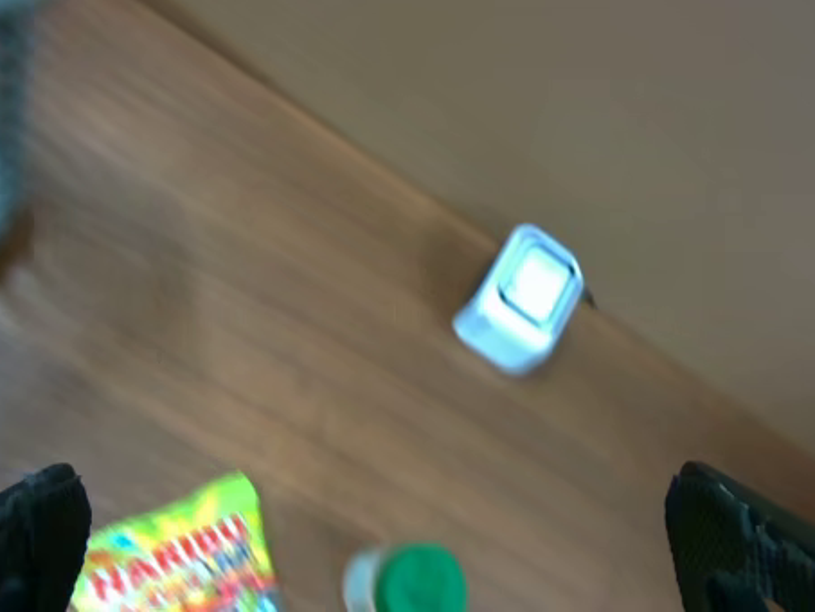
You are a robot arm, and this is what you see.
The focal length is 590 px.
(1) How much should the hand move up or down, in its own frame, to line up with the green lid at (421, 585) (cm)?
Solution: For the arm to point straight at the green lid at (421, 585), its up/down shift in the gripper's frame is 29.7 centimeters down.
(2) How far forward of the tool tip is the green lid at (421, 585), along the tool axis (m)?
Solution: 0.207 meters in the pointing direction.
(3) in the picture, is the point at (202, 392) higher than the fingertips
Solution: Yes.
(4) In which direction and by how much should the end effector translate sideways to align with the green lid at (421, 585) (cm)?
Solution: For the green lid at (421, 585): 2.9 centimeters to the right.
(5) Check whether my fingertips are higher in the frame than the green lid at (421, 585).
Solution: Yes.
